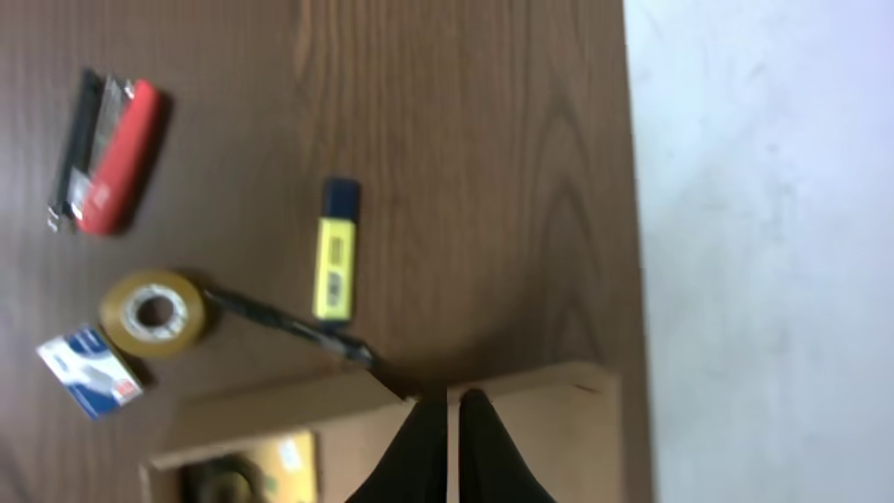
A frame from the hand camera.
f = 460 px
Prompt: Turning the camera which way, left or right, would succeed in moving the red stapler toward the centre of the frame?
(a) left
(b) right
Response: a

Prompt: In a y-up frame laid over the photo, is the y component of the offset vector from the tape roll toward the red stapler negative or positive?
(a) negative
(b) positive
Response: b

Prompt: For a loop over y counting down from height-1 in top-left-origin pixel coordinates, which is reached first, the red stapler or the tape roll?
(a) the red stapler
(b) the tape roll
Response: b

